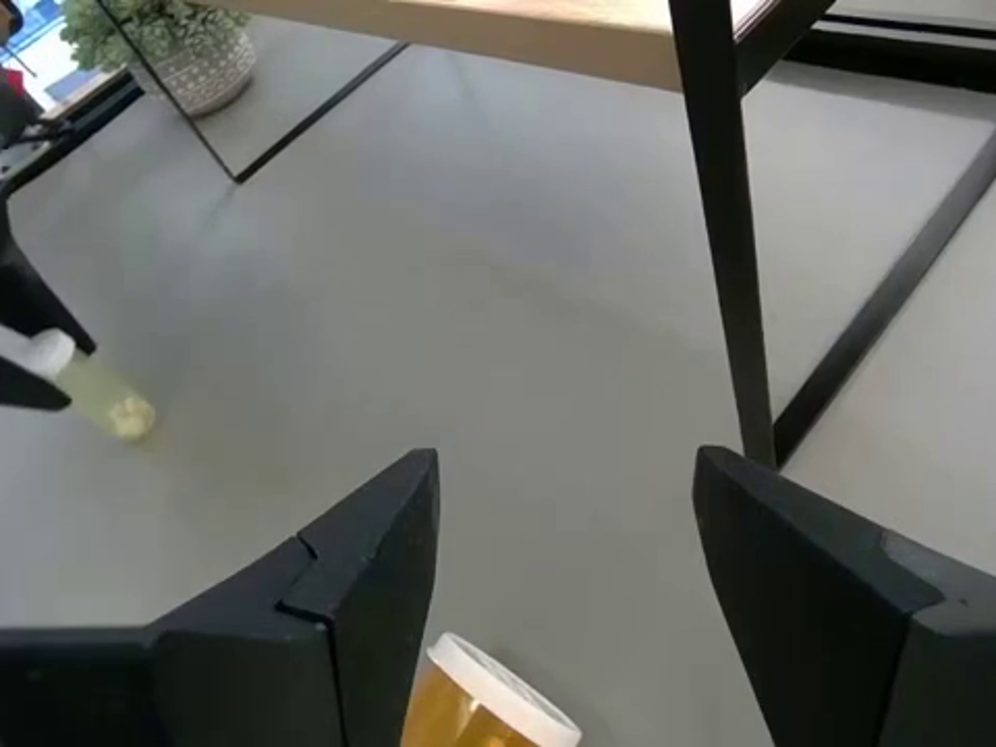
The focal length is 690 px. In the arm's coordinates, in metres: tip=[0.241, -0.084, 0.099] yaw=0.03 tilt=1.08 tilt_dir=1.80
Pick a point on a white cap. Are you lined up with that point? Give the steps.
White cap: pixel (507, 696)
Spot straight below the gripper: (695, 678)
Error right in the image ~ -0.042 m
Error up in the image ~ -0.011 m
Image right, in the arm's axes = (cos(yaw), sin(yaw)) = (cos(0.03), sin(0.03)) = (1.000, 0.030)
Image up, in the arm's axes = (-sin(yaw), cos(yaw)) = (-0.030, 1.000)
Move = error right * image right + error up * image up = -0.042 * (1.000, 0.030) + (-0.011) * (-0.030, 1.000) = (-0.042, -0.012) m
Goal = tip + move = (0.241, -0.084) + (-0.042, -0.012) = (0.199, -0.096) m
Length of the move = sqrt((-0.042)**2 + (-0.012)**2) = 0.044 m
Lined up (within 0.02 m)? 0.044 >= 0.02, so no
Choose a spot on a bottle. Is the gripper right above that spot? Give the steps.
Bottle: pixel (111, 403)
Spot straight below the gripper: (695, 678)
Error right in the image ~ -0.248 m
Error up in the image ~ 0.135 m
Image right, in the arm's axes = (cos(yaw), sin(yaw)) = (cos(0.03), sin(0.03)) = (1.000, 0.030)
Image up, in the arm's axes = (-sin(yaw), cos(yaw)) = (-0.030, 1.000)
Move = error right * image right + error up * image up = -0.248 * (1.000, 0.030) + 0.135 * (-0.030, 1.000) = (-0.252, 0.128) m
Goal = tip + move = (0.241, -0.084) + (-0.252, 0.128) = (-0.011, 0.044) m
Length of the move = sqrt((-0.252)**2 + 0.128**2) = 0.283 m
Lined up (within 0.02 m)? 0.283 >= 0.02, so no
